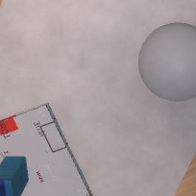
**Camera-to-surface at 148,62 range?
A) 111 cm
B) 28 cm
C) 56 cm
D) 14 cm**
B)

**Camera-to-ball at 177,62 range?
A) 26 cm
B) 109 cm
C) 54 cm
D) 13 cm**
A)

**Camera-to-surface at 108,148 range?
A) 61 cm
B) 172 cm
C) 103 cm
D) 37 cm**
D)

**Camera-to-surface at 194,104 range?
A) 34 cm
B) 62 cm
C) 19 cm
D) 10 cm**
A)

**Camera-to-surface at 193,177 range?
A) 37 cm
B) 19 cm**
A)

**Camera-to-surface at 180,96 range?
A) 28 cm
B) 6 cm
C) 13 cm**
A)

